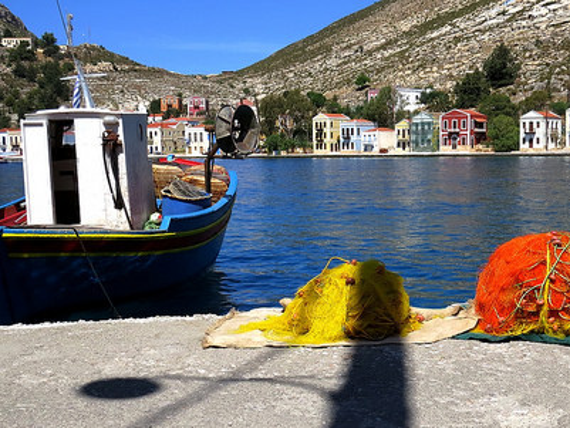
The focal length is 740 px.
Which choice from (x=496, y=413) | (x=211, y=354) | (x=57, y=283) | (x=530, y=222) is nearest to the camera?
(x=496, y=413)

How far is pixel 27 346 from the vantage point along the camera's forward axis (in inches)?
259

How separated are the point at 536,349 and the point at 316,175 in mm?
58482

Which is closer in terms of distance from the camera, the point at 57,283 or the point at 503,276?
the point at 503,276

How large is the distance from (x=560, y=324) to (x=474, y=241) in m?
14.9

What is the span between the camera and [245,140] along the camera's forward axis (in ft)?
49.0

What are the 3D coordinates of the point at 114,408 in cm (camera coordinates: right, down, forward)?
(-111, 127, 492)

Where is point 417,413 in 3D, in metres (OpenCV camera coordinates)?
(0.83, 1.25, 4.61)

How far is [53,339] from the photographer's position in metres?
6.78

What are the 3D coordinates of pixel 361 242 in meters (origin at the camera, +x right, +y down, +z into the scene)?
(2.26, 0.84, 21.67)

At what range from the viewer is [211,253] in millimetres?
15299

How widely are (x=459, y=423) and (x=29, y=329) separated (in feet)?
14.6

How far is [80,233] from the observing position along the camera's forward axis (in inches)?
406

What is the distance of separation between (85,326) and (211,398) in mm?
2650

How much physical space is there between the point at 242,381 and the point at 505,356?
208cm

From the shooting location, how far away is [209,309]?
43.0 ft

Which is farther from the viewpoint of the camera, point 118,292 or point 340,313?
point 118,292

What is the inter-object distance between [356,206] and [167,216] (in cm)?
2132

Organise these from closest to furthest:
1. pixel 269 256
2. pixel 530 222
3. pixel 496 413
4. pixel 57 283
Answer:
pixel 496 413 → pixel 57 283 → pixel 269 256 → pixel 530 222

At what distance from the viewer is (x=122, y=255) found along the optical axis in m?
11.1

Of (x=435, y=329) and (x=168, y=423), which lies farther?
(x=435, y=329)

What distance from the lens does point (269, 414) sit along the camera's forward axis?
470cm

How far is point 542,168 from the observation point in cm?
6164
